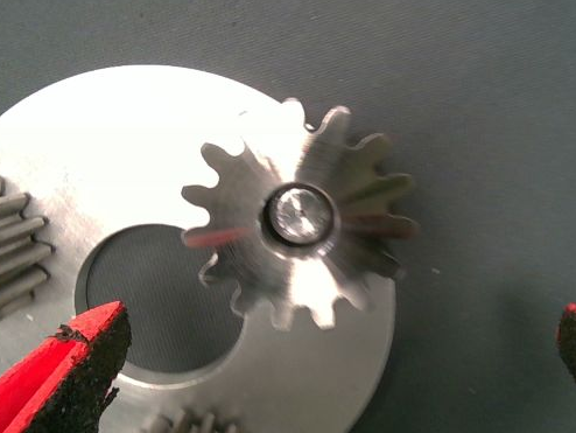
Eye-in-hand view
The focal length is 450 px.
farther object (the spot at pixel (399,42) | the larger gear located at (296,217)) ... the spot at pixel (399,42)
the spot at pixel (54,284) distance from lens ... 13.3 cm
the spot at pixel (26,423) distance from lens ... 6.6 cm
